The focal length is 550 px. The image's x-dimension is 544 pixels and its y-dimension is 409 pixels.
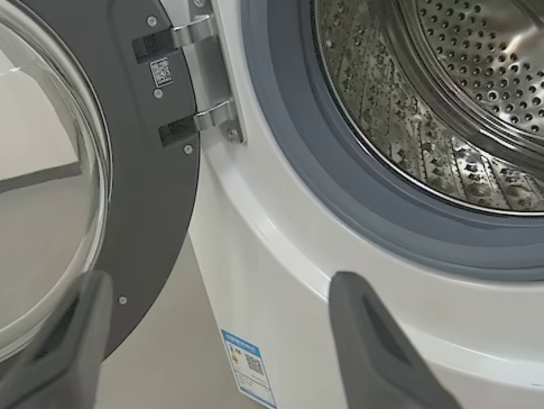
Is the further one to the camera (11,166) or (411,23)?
(411,23)

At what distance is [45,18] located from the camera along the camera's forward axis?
377 millimetres

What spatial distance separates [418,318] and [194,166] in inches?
9.08

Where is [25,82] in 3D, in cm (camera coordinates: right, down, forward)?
(-17.9, -8.8, 37.6)

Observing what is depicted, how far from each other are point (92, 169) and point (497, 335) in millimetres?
336

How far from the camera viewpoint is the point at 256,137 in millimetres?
496

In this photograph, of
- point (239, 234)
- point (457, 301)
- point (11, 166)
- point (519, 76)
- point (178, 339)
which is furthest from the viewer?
point (178, 339)

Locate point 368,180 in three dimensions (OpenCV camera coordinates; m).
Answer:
(0.082, -0.020, 0.487)

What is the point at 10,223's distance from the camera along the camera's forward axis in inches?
15.82

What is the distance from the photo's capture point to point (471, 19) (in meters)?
0.677

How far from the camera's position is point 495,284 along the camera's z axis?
0.417m

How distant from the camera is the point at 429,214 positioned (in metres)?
0.469

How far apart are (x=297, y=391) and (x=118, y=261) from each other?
28.0 centimetres

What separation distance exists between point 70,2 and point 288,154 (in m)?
0.217

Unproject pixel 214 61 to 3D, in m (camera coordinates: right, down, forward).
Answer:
(-0.049, -0.123, 0.469)

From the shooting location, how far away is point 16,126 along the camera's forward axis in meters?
0.380

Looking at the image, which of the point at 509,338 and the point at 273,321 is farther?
the point at 273,321

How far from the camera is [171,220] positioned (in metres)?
0.487

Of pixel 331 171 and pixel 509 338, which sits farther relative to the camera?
pixel 331 171

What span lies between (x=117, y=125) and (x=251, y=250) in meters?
0.192

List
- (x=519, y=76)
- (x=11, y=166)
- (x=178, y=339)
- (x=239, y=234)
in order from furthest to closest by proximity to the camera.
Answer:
(x=178, y=339) > (x=519, y=76) > (x=239, y=234) > (x=11, y=166)

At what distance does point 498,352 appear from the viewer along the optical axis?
43.6 centimetres

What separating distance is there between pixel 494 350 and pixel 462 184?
26.9 centimetres
